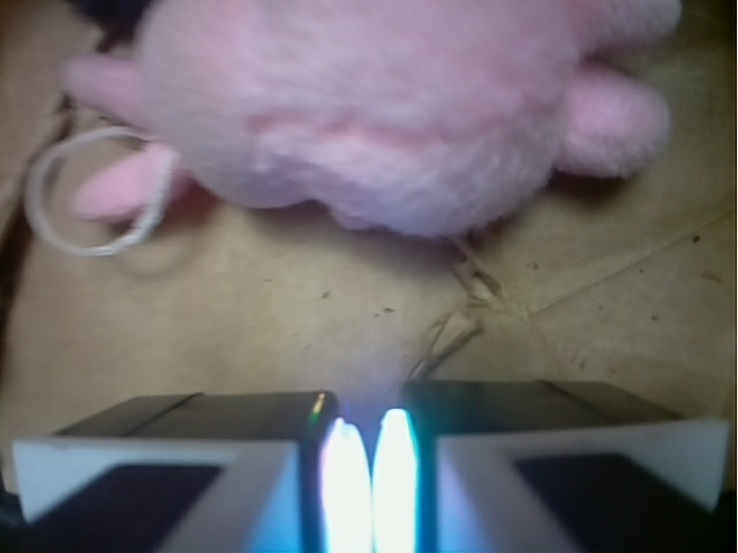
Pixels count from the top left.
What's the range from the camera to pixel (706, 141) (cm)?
6.2cm.
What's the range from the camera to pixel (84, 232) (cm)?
8.9cm.
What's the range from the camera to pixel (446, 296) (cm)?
7.4cm.
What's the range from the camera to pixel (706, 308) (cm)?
6.3cm.
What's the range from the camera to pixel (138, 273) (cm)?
8.7cm.
